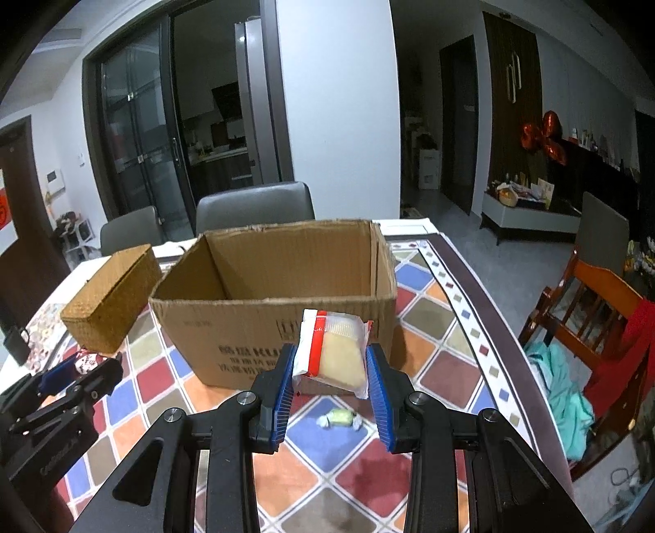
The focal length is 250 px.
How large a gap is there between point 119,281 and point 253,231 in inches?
12.40

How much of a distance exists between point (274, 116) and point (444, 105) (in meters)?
2.56

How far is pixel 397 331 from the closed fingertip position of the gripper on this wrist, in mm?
232

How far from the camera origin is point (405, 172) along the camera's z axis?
3.20 m

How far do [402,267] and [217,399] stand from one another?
0.38 metres

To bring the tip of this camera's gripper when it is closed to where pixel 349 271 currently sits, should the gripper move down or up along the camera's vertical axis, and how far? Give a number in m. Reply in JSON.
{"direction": "up", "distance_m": 0.051}

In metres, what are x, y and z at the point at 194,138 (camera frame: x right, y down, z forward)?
(-2.047, -2.146, 2.926)

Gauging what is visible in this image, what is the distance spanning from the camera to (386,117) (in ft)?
3.52

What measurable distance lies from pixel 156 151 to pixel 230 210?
3.971 feet

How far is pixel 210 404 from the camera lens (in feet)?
0.86

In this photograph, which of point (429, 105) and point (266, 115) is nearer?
point (266, 115)

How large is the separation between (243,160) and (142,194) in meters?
1.82

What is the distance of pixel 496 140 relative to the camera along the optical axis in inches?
64.74

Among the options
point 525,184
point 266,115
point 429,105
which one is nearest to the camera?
point 266,115

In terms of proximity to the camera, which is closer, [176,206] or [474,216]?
[176,206]

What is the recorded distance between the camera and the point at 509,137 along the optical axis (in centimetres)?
158.8

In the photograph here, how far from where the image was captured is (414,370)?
286mm

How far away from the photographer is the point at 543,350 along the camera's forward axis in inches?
15.54

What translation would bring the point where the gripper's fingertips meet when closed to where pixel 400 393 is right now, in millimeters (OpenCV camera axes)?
(22, 1, -53)

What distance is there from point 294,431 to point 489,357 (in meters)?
0.26

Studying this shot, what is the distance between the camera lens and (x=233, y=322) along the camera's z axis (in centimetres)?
19.7

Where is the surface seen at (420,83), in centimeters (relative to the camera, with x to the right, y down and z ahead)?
(132.3, -295.8, 273.1)

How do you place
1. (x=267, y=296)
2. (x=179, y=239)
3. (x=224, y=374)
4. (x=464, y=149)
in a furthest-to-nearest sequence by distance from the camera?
1. (x=464, y=149)
2. (x=179, y=239)
3. (x=267, y=296)
4. (x=224, y=374)

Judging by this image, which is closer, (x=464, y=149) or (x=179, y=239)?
(x=179, y=239)

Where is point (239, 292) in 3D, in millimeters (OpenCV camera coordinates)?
(-138, 16, 362)

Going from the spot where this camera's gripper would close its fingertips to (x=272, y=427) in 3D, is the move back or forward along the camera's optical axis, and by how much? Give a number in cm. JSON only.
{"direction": "back", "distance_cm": 6.6}

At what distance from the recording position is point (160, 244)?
77.1cm
